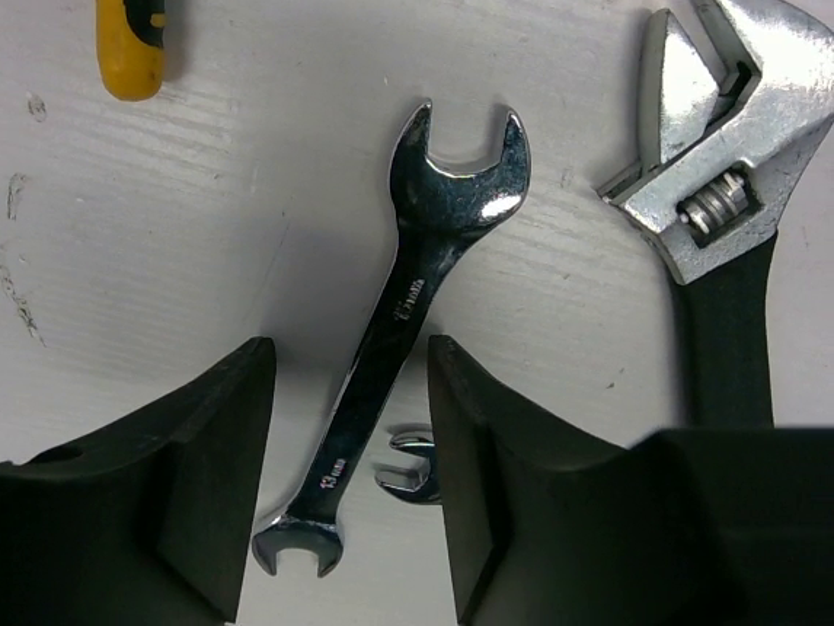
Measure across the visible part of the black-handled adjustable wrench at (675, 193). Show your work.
Real size ≈ 3.9 cm
Edges: (611, 181), (781, 215)
Size in pixels = √((781 - 611)² + (215 - 181)²) = 173 px
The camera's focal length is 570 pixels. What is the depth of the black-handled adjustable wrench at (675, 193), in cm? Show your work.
Distance = focal length · real size / size in pixels = 570 · 3.9 / 173 = 12.8 cm
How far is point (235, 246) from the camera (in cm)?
13.4
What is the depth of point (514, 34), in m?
0.115
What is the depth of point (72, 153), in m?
0.124
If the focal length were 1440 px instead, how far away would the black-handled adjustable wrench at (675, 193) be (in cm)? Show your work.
Distance = focal length · real size / size in pixels = 1440 · 3.9 / 173 = 32.5 cm
